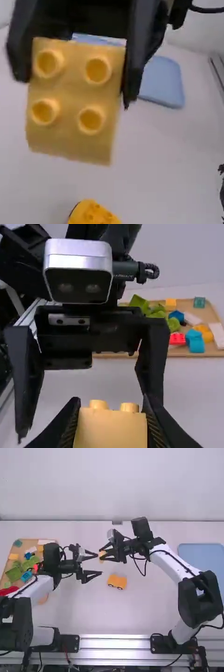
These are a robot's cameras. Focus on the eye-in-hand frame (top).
how wide is the yellow studded plastic block seen at (73, 108), more than 0.05 m?
A. Yes B. No
B. No
